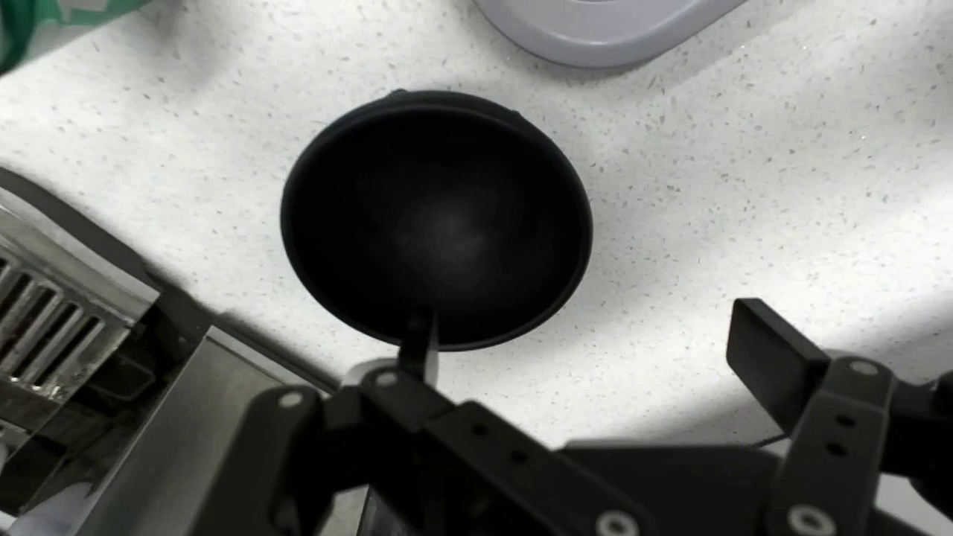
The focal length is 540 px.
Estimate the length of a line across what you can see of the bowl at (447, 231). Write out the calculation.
True span ~ 11.9 cm
Opposite edges: (281, 198), (591, 241)
Span in the image = sqrt((591 - 281)**2 + (241 - 198)**2) = 313 px
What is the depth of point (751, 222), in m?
0.281
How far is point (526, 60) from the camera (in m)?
0.229
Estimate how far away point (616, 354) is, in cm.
34.9
